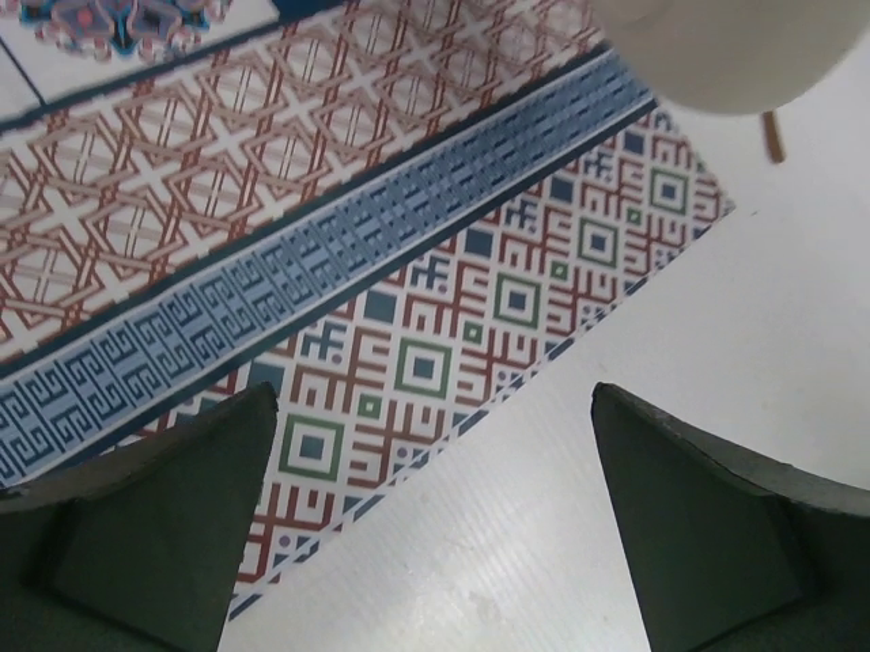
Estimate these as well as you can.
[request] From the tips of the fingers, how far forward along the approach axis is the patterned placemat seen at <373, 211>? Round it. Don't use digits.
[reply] Thirteen centimetres
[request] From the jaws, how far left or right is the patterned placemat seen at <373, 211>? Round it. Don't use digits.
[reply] Three centimetres to the left
